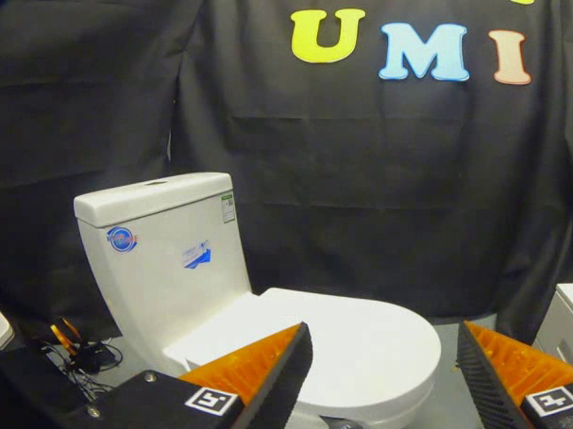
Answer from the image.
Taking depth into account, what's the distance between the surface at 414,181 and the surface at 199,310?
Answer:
86.8 centimeters
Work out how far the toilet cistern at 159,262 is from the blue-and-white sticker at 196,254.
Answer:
9.4 centimeters
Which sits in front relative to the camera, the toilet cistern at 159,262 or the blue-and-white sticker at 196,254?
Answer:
The toilet cistern
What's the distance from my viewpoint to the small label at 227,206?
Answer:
68.1 centimeters
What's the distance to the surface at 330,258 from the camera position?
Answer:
120.4 centimeters
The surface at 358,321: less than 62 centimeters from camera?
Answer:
Yes
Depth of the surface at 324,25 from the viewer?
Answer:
108.5 centimeters
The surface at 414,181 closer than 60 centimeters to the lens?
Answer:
No
